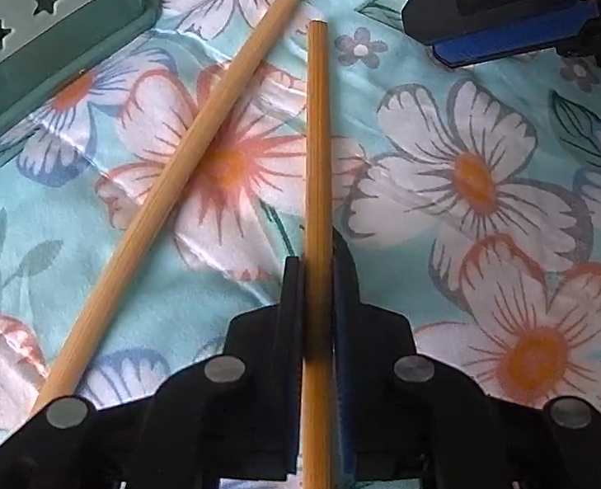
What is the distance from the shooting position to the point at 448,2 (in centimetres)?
13.6

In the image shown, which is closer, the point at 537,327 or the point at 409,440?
the point at 409,440

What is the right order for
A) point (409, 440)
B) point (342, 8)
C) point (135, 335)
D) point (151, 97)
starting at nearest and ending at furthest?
point (409, 440), point (135, 335), point (151, 97), point (342, 8)

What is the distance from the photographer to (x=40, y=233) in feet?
0.387

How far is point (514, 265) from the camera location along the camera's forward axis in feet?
0.438

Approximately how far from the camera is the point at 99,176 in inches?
5.00

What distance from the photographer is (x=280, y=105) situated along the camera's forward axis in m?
0.145

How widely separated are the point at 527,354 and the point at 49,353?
120 mm

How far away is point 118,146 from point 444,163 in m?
0.093

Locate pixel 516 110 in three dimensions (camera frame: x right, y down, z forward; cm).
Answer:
(7.2, -4.2, 15.3)

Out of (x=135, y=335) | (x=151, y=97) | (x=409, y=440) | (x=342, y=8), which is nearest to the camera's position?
(x=409, y=440)

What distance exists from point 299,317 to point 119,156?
6.9 centimetres

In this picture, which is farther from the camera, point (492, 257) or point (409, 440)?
point (492, 257)

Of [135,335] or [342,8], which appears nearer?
[135,335]

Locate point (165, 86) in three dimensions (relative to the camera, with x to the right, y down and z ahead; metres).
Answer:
(-0.040, -0.045, 0.140)

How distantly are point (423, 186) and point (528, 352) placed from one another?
55mm

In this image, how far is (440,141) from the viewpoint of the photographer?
5.73 inches

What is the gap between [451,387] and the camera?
7.2 cm

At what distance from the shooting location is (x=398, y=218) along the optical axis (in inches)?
5.35

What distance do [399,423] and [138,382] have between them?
0.067 metres

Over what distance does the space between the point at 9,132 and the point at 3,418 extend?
8.4 centimetres

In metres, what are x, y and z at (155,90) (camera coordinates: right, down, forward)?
(-0.043, -0.044, 0.138)

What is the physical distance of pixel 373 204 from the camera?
13.7 centimetres
